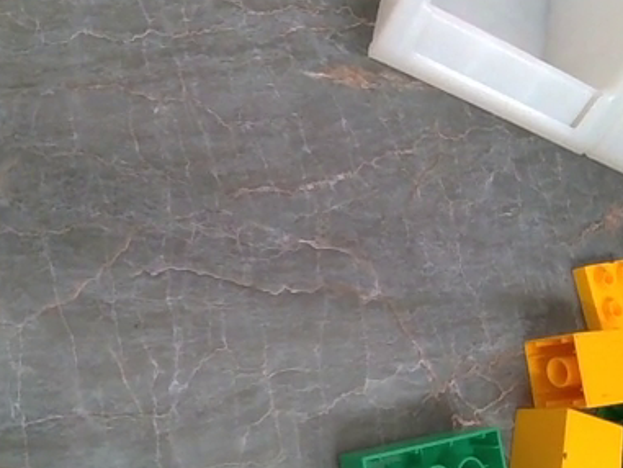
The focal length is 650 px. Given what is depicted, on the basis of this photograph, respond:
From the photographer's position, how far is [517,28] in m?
0.354

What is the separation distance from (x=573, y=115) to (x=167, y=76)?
0.184 metres

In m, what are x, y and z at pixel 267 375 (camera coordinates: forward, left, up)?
(0.249, 0.017, -0.055)

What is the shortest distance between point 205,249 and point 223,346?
3.8cm

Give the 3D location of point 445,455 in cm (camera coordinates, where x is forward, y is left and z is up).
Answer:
(26.0, -5.5, -9.0)

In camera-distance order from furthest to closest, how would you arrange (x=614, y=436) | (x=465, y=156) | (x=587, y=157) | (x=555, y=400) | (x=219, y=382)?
1. (x=587, y=157)
2. (x=465, y=156)
3. (x=555, y=400)
4. (x=614, y=436)
5. (x=219, y=382)

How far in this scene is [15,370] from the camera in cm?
21.2

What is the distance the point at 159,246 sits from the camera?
24.4cm

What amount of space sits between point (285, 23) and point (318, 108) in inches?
1.67

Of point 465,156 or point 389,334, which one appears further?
point 465,156

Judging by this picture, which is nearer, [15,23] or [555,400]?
[15,23]

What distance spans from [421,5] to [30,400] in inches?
8.41

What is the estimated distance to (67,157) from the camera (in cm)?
23.9

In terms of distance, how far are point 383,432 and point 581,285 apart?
13.5 centimetres

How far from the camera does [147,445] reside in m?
0.223

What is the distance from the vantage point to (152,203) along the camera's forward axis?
0.248 m

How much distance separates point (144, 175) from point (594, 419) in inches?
8.26

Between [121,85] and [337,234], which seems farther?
[337,234]

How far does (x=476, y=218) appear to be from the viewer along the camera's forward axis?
31.2 cm

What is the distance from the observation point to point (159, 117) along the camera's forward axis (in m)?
0.258

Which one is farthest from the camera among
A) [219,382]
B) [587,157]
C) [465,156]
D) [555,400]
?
[587,157]

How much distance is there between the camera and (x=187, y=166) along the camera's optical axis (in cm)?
25.8

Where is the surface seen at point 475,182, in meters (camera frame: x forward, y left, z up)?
(0.317, -0.079, 0.025)
